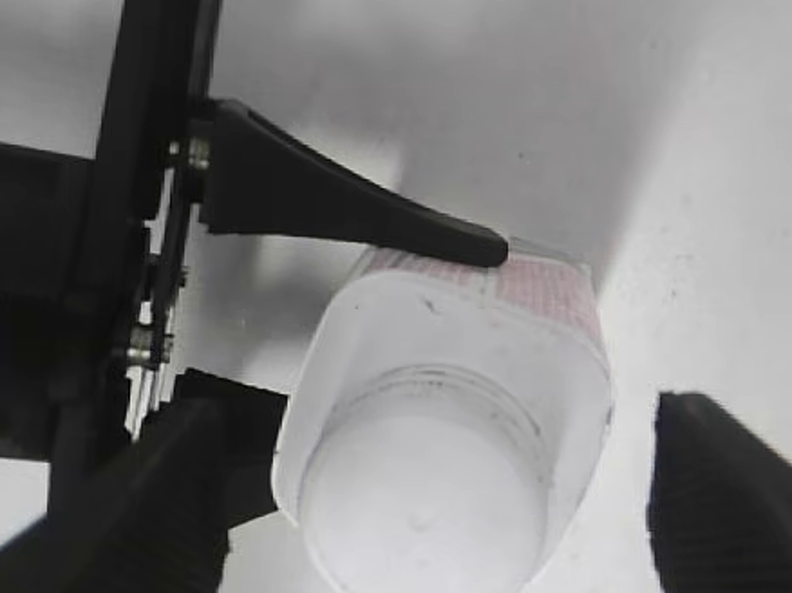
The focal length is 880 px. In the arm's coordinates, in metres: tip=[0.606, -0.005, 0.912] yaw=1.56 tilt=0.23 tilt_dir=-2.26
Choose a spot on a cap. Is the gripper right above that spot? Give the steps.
Cap: at (429, 498)
Spot straight below the gripper: (454, 421)
Error right in the image ≈ -0.003 m
Error up in the image ≈ -0.011 m
Image right, in the arm's axes = (cos(yaw), sin(yaw)) = (cos(1.56), sin(1.56)) = (0.011, 1.000)
Image up, in the arm's axes = (-sin(yaw), cos(yaw)) = (-1.000, 0.011)
Move = error right × image right + error up × image up = -0.003 × (0.011, 1.000) + (-0.011) × (-1.000, 0.011) = (0.011, -0.003) m
New position = tip + move = (0.606, -0.005) + (0.011, -0.003) = (0.617, -0.008) m
Length of the move = √(0.011² + (-0.003)²) = 0.011 m
Lined up (within 0.02 m)? 0.011 < 0.02, so yes
